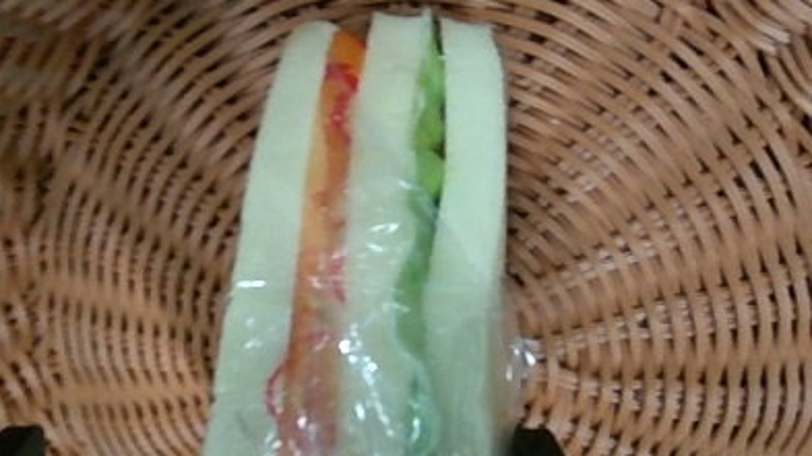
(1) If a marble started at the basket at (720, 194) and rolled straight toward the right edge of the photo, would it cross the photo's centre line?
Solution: no
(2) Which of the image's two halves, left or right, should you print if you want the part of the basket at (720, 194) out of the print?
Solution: left
